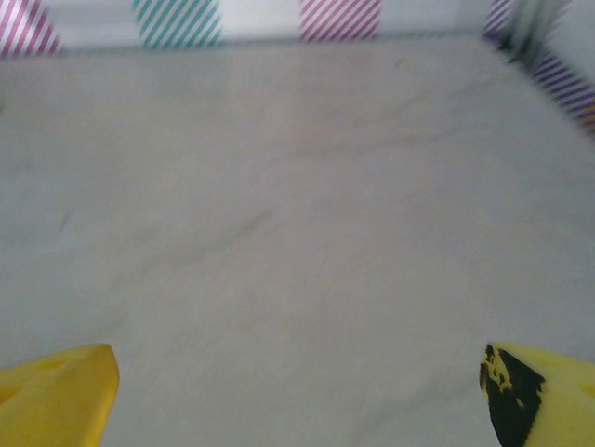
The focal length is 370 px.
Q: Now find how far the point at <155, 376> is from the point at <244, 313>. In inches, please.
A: 1.9
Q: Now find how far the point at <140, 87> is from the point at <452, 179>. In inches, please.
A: 10.9
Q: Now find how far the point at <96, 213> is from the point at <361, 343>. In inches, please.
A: 6.9
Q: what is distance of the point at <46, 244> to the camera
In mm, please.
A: 210
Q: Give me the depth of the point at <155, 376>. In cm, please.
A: 16.0
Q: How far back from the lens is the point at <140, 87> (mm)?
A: 330
